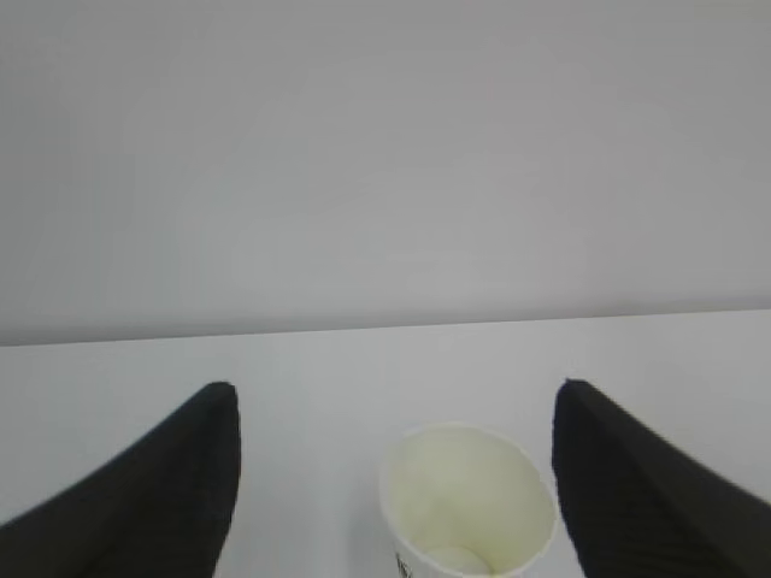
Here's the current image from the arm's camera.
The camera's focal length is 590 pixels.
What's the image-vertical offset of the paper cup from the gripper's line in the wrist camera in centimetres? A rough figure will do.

Down: 19cm.

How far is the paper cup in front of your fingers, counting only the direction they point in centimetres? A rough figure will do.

18cm.

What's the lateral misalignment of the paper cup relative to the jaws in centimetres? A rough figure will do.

Right: 5cm.

